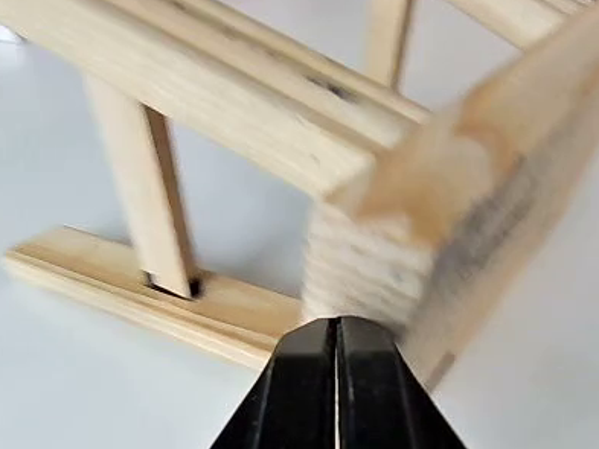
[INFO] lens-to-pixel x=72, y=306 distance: 0.24m
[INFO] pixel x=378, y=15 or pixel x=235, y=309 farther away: pixel x=378, y=15
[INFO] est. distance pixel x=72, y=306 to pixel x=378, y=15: 0.23m
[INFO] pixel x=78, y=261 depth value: 0.25m
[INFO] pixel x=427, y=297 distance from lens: 0.09m
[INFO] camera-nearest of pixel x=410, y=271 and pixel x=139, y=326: pixel x=410, y=271
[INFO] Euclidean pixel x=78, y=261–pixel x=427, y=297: 0.21m
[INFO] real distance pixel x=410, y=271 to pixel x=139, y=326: 0.18m
